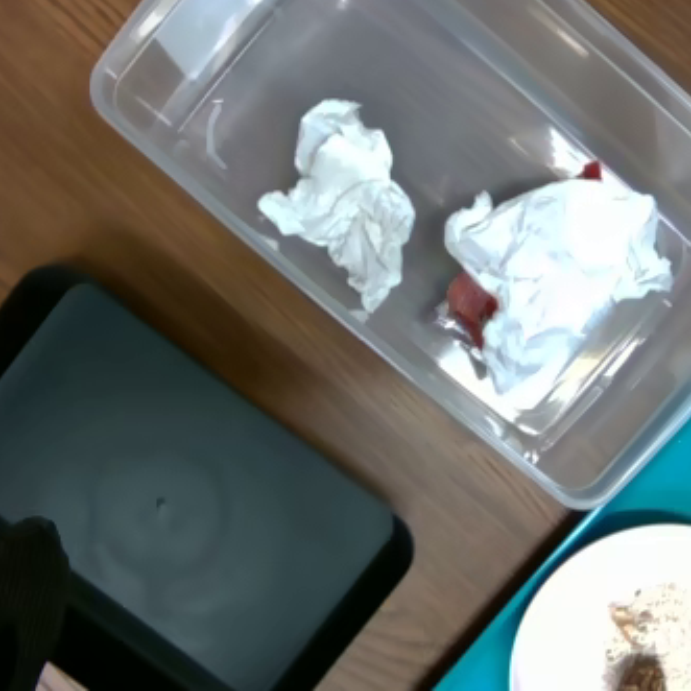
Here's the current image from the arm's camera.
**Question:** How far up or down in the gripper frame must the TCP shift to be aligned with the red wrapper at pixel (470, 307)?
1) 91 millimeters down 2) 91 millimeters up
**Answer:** 1) 91 millimeters down

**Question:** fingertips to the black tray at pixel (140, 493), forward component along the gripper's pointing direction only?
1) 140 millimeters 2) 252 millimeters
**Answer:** 2) 252 millimeters

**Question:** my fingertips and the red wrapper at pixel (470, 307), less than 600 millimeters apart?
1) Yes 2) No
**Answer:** 1) Yes

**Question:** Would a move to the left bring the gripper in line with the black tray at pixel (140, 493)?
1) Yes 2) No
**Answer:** 1) Yes

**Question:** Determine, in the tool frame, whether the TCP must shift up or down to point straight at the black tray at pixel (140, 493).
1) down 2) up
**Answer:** 1) down

